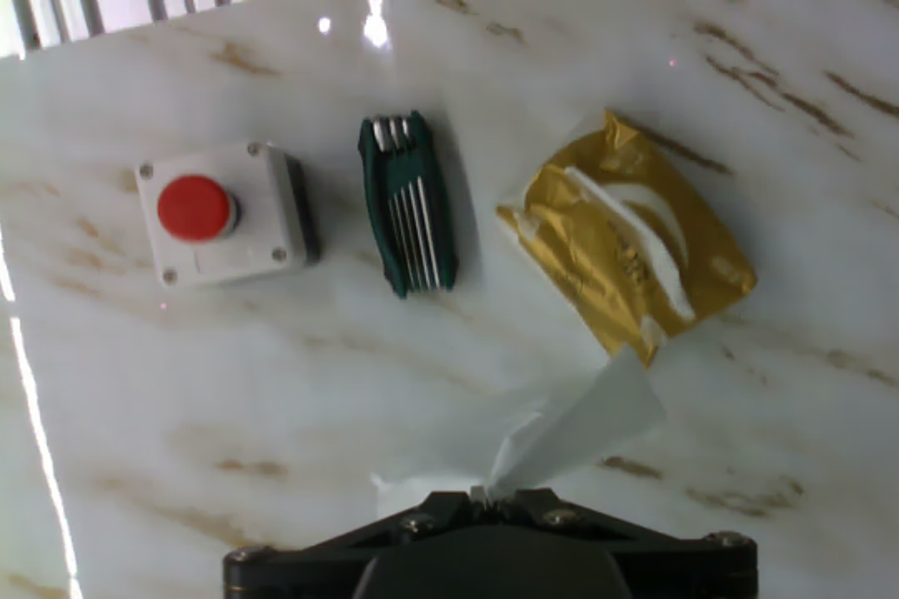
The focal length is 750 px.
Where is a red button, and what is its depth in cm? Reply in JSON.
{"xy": [197, 210], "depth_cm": 36.6}
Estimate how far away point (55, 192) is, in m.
0.458
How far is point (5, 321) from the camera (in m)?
0.460
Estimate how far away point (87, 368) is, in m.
0.462
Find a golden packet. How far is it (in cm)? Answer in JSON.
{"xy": [626, 240], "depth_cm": 40.0}
